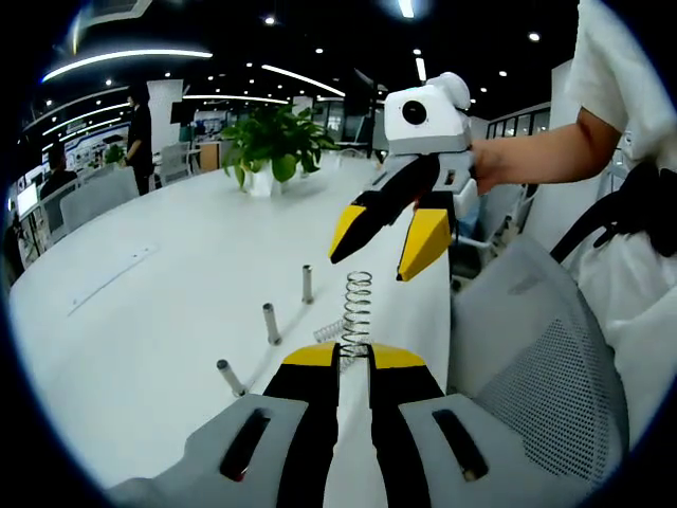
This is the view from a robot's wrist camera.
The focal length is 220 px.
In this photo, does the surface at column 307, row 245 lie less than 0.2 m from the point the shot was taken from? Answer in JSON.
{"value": false}
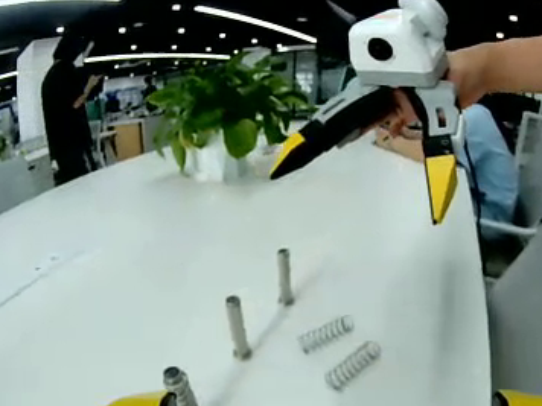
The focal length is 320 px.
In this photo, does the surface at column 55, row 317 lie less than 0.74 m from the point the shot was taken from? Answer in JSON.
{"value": true}
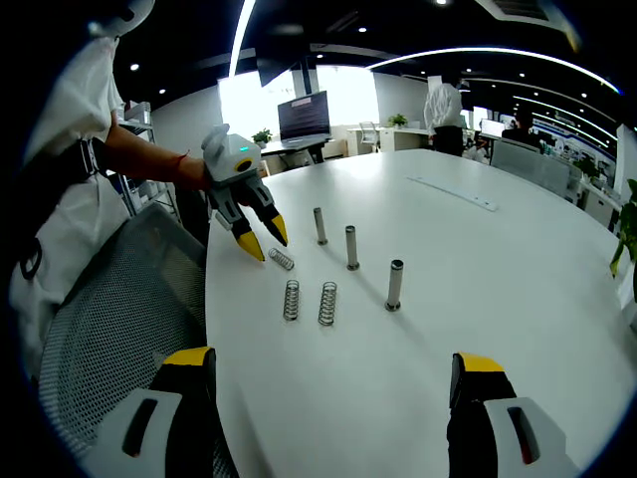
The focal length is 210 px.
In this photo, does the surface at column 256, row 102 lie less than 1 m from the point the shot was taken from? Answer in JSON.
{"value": false}
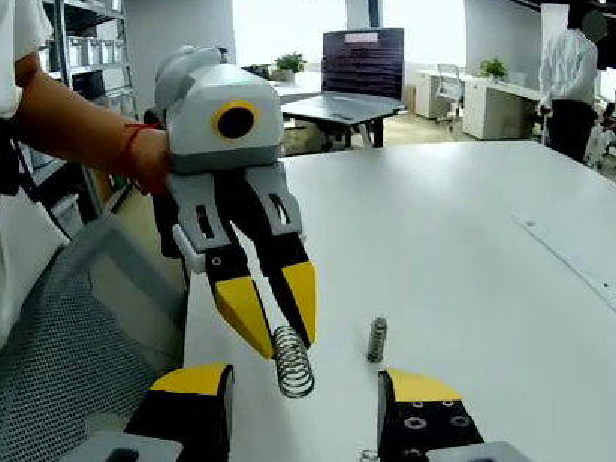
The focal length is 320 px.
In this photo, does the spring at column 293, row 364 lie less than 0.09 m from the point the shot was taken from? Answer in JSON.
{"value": false}
